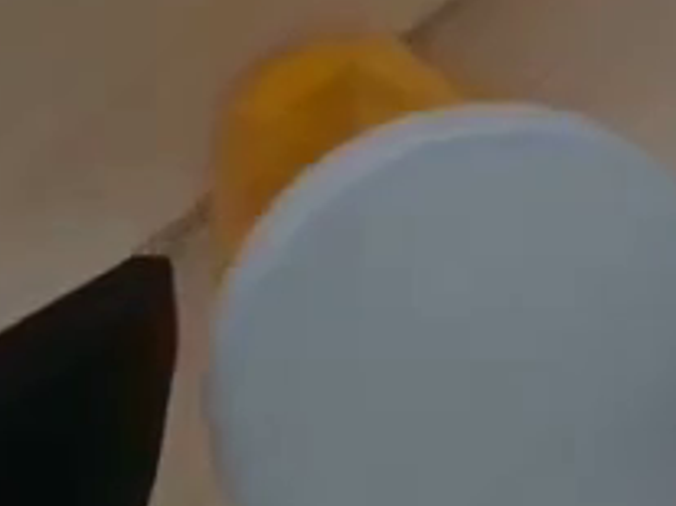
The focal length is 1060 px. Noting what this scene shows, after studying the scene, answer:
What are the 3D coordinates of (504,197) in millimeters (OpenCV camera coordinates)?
(13, -4, 81)

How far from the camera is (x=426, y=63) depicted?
0.144m

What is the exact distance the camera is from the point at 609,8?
146 millimetres

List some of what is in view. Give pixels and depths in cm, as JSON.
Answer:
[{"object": "white cap", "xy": [465, 354], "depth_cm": 8.4}]

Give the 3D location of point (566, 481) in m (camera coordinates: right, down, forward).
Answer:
(0.019, 0.019, 0.089)

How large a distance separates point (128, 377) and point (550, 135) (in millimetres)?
40

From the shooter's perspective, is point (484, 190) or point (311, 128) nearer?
point (484, 190)

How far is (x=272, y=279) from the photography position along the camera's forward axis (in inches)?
3.18

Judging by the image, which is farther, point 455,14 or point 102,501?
point 455,14

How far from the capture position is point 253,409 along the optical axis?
8.3 cm

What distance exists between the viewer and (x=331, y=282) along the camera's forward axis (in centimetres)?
8.1

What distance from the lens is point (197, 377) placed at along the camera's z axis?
157mm

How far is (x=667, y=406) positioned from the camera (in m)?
0.088

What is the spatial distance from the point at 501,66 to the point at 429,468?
2.97 inches

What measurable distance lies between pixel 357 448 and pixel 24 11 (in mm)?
79

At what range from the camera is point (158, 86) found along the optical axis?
14.0 cm

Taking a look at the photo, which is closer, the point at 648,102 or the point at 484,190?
the point at 484,190
